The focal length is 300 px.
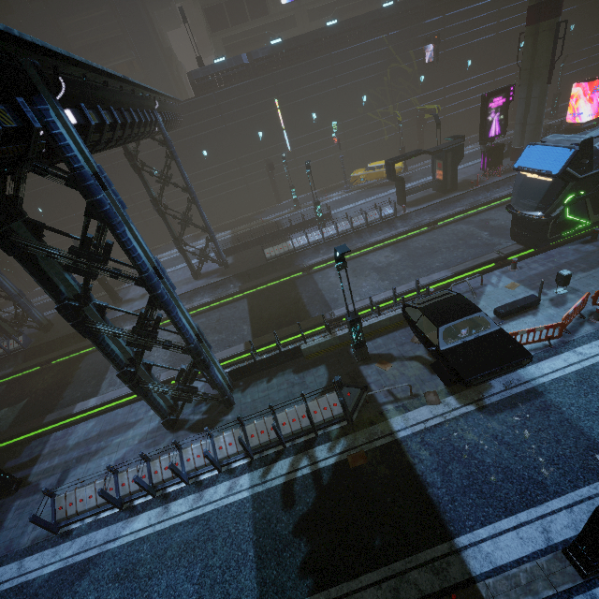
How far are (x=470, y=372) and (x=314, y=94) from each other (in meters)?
31.9

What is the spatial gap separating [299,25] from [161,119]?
107 feet

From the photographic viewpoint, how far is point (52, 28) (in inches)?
1362

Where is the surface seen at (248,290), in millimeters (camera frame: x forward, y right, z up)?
(22016, -3750, 654)

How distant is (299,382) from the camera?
1277 cm

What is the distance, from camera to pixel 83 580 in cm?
892

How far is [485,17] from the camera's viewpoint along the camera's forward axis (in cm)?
3036

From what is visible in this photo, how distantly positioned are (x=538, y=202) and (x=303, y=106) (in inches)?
986

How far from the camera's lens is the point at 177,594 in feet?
26.4

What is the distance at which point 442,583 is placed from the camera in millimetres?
6891

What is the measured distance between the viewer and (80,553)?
31.4ft

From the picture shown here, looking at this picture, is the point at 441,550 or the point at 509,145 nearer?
the point at 441,550

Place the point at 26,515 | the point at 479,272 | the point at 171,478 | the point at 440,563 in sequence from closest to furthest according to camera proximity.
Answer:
the point at 440,563 < the point at 171,478 < the point at 26,515 < the point at 479,272

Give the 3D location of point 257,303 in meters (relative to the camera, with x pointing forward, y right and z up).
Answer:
(20.81, -2.89, -0.29)

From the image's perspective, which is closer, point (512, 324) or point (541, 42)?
point (512, 324)

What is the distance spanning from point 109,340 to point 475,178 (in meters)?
28.6

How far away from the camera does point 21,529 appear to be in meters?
10.8

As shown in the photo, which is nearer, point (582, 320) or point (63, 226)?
point (582, 320)

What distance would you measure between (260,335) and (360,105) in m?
28.5

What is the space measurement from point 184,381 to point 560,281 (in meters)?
15.8

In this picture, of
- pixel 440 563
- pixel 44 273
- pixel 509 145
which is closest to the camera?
pixel 440 563

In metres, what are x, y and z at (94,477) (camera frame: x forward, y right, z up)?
(11.73, -8.04, -6.98)

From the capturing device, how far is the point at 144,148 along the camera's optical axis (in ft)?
97.9
